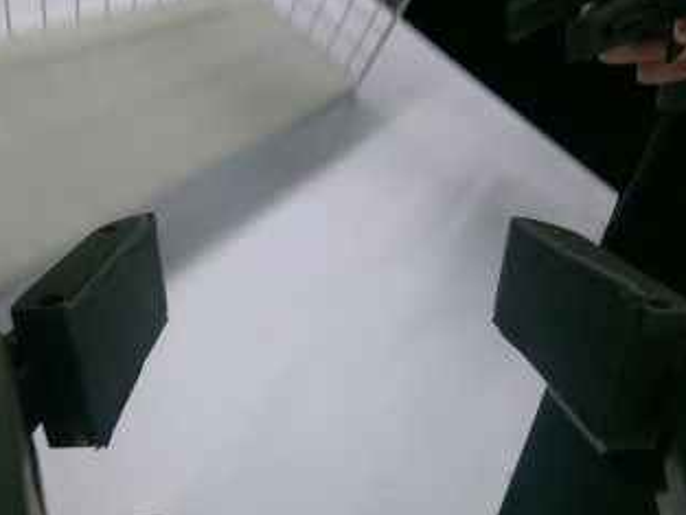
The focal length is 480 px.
Question: From where the camera stands, is point (586, 349) or point (340, 222) closer?
Answer: point (586, 349)

Question: Tell me the distance from the viewpoint to point (147, 424). Report lengths in centimetres.
Answer: around 22.0 centimetres

Question: Let me know the depth of point (130, 99). Report lengths in centimetres.
Answer: around 30.8 centimetres

Question: How far from the camera would you say point (62, 310) is (centimetres)?
Answer: around 6.7 centimetres

Question: From the camera, how far is point (211, 209) (centimetres)?
Answer: around 30.7 centimetres

Question: How far is point (66, 172) from where the picture was taken (centimetres)?
Answer: around 25.8 centimetres

Question: Quick check: how far is point (130, 99) from point (211, 209) (centimetres)?
Answer: around 9.4 centimetres

Question: Determine the distance from point (66, 172) to point (586, 349). Report lengths in centimetres.
Answer: around 27.1 centimetres

